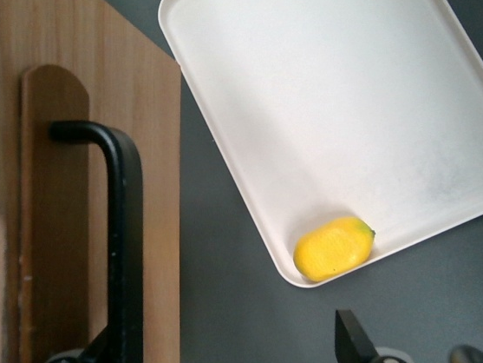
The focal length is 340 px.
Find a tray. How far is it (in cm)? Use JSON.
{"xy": [357, 104], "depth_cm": 34.9}
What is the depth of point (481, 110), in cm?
32.0
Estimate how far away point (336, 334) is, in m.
0.133
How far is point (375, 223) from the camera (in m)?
0.348
